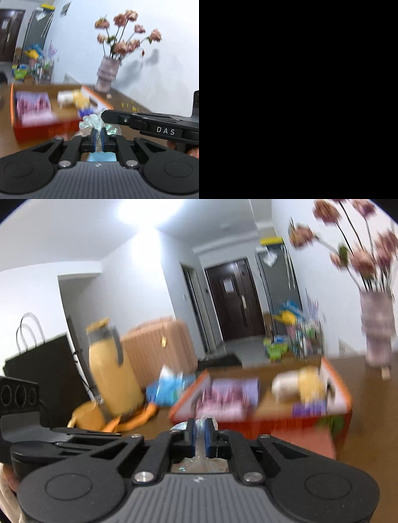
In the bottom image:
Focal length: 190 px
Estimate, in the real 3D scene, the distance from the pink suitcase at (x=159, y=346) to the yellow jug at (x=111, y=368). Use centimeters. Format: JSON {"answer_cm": 17.7}
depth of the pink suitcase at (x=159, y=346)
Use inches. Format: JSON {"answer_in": 24.1}
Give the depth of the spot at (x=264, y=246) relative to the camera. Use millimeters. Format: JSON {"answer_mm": 2333}
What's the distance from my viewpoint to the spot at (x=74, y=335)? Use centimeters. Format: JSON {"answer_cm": 370.1}
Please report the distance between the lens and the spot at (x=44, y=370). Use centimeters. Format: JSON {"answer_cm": 41.6}
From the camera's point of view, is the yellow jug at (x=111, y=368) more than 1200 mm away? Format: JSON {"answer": false}
